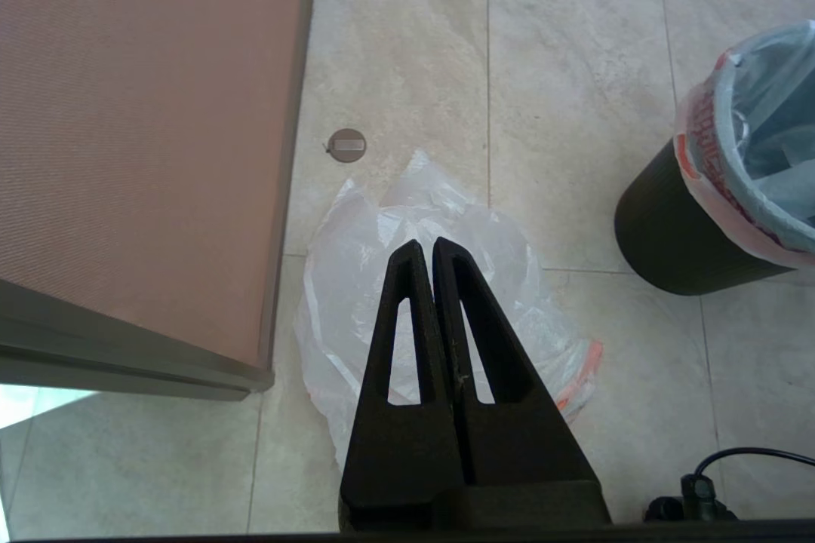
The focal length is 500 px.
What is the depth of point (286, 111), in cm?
71.5
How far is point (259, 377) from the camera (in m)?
0.579
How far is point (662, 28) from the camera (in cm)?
91.0
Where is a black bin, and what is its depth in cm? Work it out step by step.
Location: (667, 234)
Edges: (631, 182), (728, 288)
Apparent size = √((728 − 631)² + (288 − 182)²) = 144 px
Real size ≈ 18.8 cm
Distance = focal length × real size ÷ apparent size = 500 × 18.8 ÷ 144 = 65.3 cm
